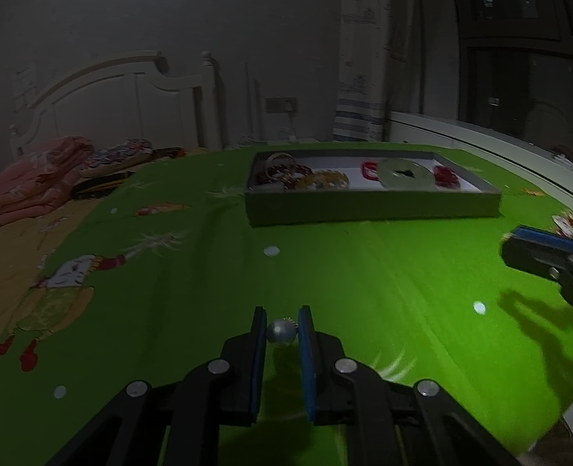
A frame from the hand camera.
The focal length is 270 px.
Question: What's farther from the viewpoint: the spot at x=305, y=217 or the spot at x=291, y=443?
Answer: the spot at x=305, y=217

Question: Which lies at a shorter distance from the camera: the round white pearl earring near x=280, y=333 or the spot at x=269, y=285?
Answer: the round white pearl earring near x=280, y=333

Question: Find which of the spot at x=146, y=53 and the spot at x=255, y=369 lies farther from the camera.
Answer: the spot at x=146, y=53

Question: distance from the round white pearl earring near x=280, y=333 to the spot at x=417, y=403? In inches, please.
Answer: 2.7 inches

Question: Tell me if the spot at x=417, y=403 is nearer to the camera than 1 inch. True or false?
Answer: false

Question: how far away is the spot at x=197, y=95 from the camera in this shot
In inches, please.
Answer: 49.4 inches

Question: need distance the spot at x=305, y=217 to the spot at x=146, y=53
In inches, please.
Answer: 57.8 inches

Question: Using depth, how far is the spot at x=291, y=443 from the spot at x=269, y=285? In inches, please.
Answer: 4.1 inches

